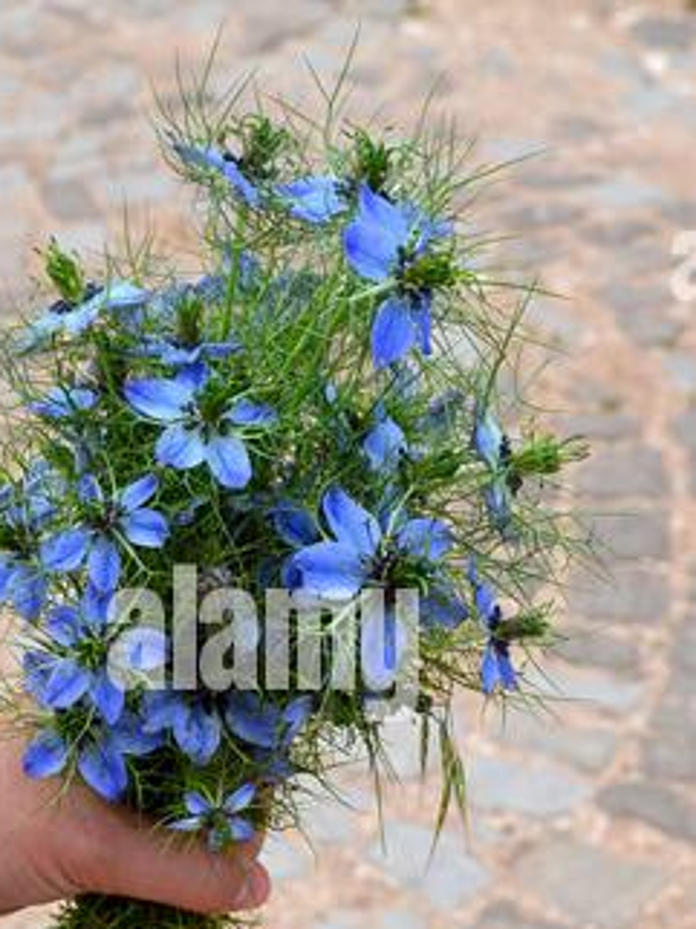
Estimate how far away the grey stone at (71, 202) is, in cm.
192.2
